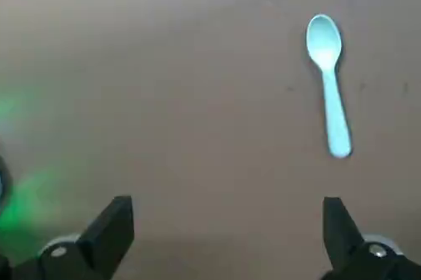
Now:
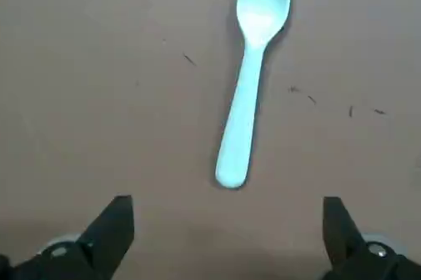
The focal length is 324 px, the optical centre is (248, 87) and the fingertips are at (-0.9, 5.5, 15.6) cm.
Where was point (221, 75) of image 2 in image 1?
[310, 91]
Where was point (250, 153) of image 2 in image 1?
[349, 134]
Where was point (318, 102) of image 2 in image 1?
[381, 88]
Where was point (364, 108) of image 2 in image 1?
[415, 81]
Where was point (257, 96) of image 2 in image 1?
[340, 97]
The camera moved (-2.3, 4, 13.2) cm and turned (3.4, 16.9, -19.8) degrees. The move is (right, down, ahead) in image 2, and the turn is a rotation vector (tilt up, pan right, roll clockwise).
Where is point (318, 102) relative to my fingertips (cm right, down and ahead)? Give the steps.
In image 1: (381, 88)
Lens distortion: small
Corrected for the turn = (381, 88) rotated by (-3.4, -16.9, 19.8) degrees = (270, 133)
Parallax in x = 270 − 318 = -48 px
Pixels from centre = 270 − 248 = 22 px
Depth = (focal length × move right − pixels from centre × move ahead) ÷ parallax = (324 × (-2.3) − 22 × 13.2) ÷ (-48) = (-745.2 − 290.4) ÷ (-48) = -1035.6 ÷ (-48) = 21.6 cm
Right of the camera = (x − centre x) × depth ÷ focal length = (318 − 248) × 21.6 ÷ 324 = 4.7 cm
Down from the camera = (y − centre y) × depth ÷ focal length = (102 − 87) × 21.6 ÷ 324 = 1.0 cm
Offset = (right, down, depth) − fingertips = (4.7, 1.0, 21.6) − (-0.9, 5.5, 15.6) = (5.6, -4.5, 6.0) cm
Would closing now pinch that exact spot? no
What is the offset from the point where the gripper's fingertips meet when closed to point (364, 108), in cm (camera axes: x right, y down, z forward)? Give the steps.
In image 1: (415, 81)
Lens distortion: small
Corrected for the turn = (415, 81) rotated by (-3.4, -16.9, 19.8) degrees = (299, 136)
Parallax in x = 299 − 364 = -65 px
Pixels from centre = 299 − 248 = 51 px
Depth = (focal length × move right − pixels from centre × move ahead) ÷ parallax = (324 × (-2.3) − 51 × 13.2) ÷ (-65) = (-745.2 − 673.2) ÷ (-65) = -1418.4 ÷ (-65) = 21.8 cm
Right of the camera = (x − centre x) × depth ÷ focal length = (364 − 248) × 21.8 ÷ 324 = 7.8 cm
Down from the camera = (y − centre y) × depth ÷ focal length = (108 − 87) × 21.8 ÷ 324 = 1.4 cm
Offset = (right, down, depth) − fingertips = (7.8, 1.4, 21.8) − (-0.9, 5.5, 15.6) = (8.7, -4.1, 6.2) cm
Would closing now pinch that exact spot? no
